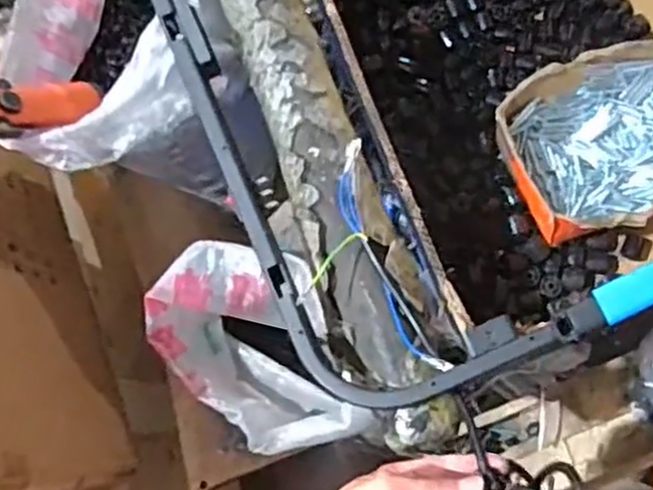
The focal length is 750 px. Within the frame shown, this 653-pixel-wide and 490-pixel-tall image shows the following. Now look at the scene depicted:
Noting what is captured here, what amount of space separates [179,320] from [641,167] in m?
0.481

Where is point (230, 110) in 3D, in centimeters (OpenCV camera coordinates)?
(-8.7, -13.1, 76.4)

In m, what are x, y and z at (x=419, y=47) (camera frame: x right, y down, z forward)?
(0.103, -0.210, 0.803)

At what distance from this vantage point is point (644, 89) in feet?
2.332

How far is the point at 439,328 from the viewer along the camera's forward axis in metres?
0.600

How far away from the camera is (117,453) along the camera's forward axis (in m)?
0.814

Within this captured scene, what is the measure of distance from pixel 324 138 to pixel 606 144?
11.40 inches

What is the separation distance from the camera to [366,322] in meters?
0.598

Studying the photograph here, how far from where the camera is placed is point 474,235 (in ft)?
2.343

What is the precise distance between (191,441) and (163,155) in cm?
33.7

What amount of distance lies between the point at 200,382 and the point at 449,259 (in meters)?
0.276

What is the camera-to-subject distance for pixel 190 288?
2.532ft

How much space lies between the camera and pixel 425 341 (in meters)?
0.586

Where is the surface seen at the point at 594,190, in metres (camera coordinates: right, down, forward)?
(0.263, -0.053, 0.704)

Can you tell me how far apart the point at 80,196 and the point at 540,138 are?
24.03 inches

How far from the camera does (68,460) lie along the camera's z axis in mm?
725

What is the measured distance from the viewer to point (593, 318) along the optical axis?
0.504 metres

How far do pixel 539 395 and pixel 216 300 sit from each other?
0.381m
